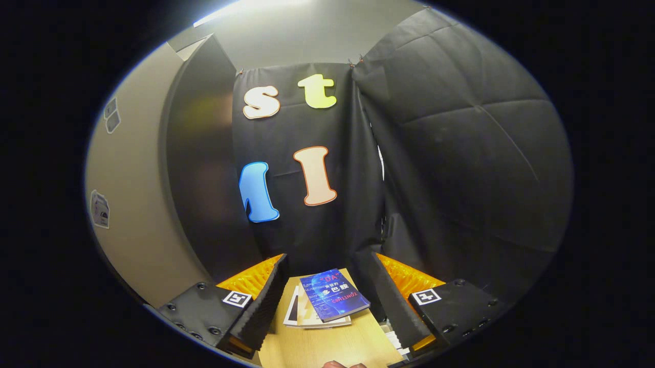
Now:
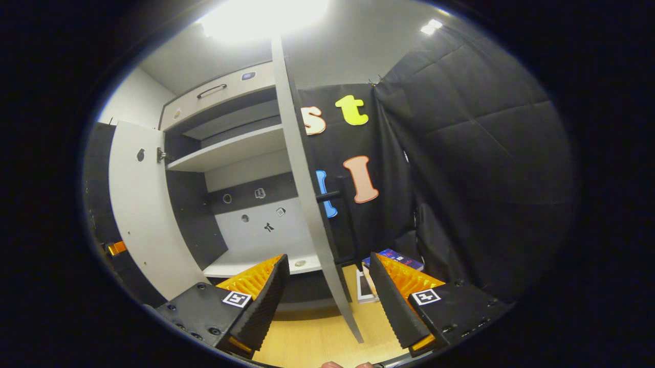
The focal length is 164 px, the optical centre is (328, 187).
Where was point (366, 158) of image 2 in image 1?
[324, 150]
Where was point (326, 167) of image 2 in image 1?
[270, 159]
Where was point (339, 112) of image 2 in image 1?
[300, 92]
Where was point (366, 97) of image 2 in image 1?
[339, 78]
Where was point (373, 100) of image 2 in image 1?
[348, 82]
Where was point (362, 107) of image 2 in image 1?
[331, 88]
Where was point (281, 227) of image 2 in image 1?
hidden
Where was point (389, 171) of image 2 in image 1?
[354, 169]
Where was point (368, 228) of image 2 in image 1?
[320, 236]
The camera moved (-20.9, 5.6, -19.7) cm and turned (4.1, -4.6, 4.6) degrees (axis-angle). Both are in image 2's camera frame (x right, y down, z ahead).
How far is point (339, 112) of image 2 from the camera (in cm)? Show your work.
Same point in image 1: (300, 92)
Lens distortion: too large to triangulate
Depth ≈ 100.5 cm
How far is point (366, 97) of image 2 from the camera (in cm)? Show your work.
Same point in image 1: (339, 78)
Lens distortion: too large to triangulate
Depth ≈ 104.4 cm
